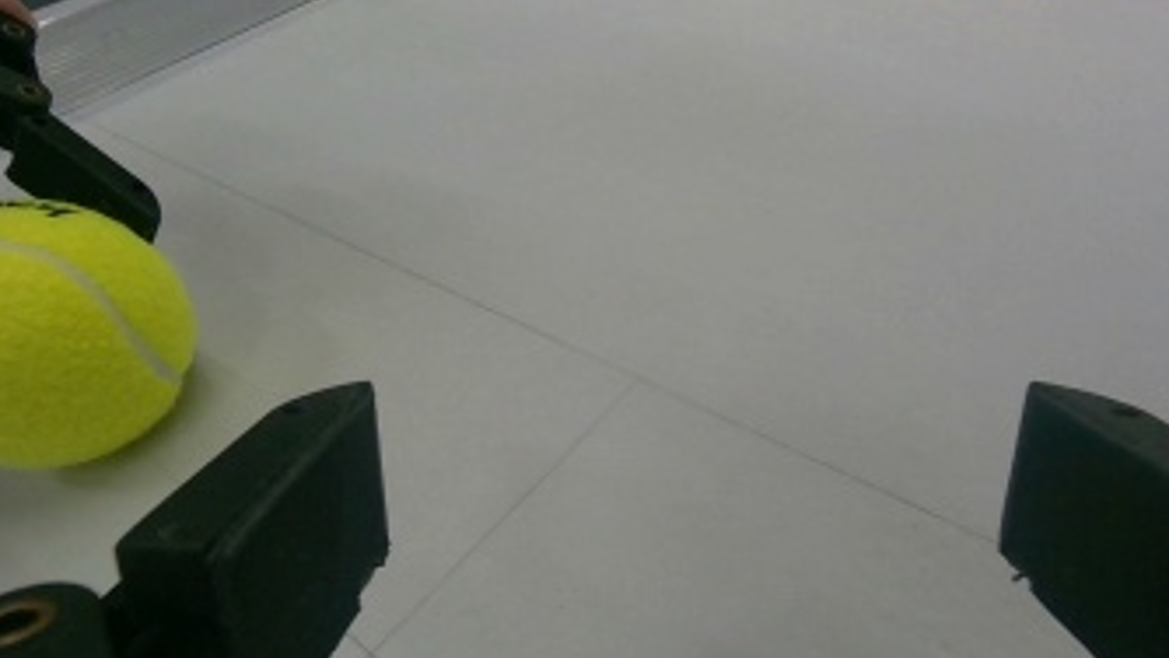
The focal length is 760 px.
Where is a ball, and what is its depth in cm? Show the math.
Pixel: (36, 302)
Edges: (38, 201), (38, 467)
Apparent size = 467 − 201 = 266 px
Real size ≈ 6.2 cm
Depth = focal length × real size / apparent size = 760 × 6.2 / 266 = 17.7 cm
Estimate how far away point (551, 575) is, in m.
0.16
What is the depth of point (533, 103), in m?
0.31
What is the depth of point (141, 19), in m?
0.43
